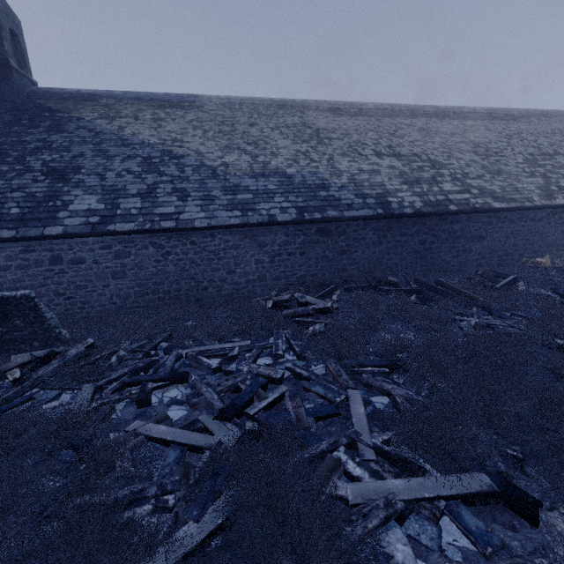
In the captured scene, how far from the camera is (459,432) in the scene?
3320mm

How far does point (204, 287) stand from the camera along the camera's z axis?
371 inches

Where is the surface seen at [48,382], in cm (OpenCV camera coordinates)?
(-441, 191, 533)

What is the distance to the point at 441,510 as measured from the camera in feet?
8.57

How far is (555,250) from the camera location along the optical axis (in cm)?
1293

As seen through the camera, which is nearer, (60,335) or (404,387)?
(404,387)

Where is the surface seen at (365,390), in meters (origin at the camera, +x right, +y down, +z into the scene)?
(1.37, 1.79, 4.63)

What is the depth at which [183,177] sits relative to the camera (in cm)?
1007

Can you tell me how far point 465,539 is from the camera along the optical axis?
8.09ft

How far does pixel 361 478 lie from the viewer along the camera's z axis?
2.97m

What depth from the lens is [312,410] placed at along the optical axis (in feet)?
13.5

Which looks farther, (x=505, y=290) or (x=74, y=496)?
(x=505, y=290)

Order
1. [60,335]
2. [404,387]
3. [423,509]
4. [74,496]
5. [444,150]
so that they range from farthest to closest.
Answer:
1. [444,150]
2. [60,335]
3. [404,387]
4. [74,496]
5. [423,509]

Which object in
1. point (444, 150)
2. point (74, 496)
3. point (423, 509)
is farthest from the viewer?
point (444, 150)

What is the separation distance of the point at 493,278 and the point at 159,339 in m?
10.9

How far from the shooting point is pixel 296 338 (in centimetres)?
636

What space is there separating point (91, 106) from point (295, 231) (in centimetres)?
1060

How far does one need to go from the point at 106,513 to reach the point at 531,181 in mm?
18240

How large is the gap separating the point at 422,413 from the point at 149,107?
15227 mm

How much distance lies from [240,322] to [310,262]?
4.09 m

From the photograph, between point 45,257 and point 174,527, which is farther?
point 45,257

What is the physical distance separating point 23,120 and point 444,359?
52.2ft

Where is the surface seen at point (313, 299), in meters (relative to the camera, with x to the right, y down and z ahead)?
(0.94, 0.52, 8.48)
